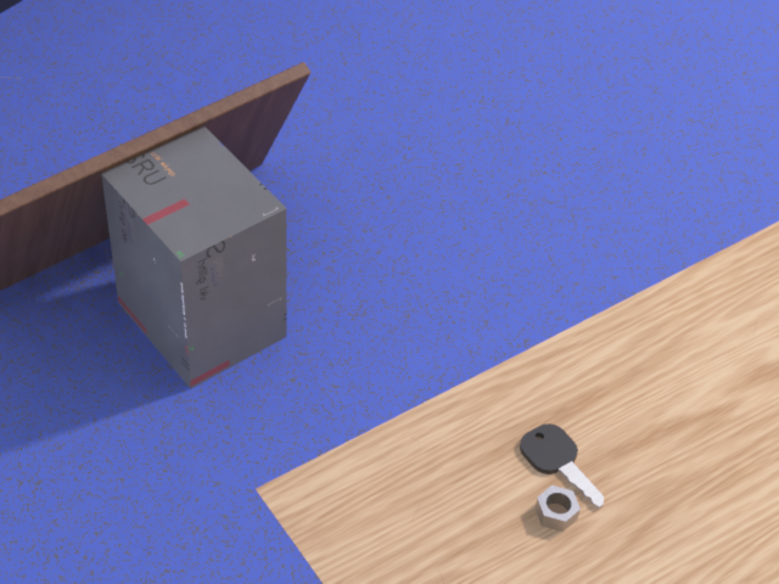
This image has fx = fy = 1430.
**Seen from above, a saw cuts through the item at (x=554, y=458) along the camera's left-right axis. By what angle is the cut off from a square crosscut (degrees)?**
38 degrees.

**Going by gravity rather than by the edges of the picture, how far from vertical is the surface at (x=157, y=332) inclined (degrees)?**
0 degrees.

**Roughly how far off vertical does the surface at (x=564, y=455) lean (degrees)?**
89 degrees.

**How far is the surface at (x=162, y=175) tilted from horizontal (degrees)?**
0 degrees.

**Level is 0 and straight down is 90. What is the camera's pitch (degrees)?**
48 degrees.

